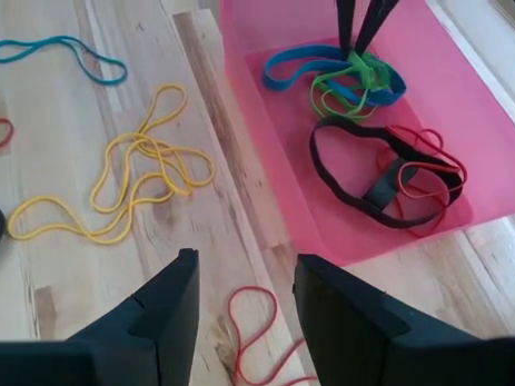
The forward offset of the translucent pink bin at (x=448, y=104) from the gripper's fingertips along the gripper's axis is 0.25m.
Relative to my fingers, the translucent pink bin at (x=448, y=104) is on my right.
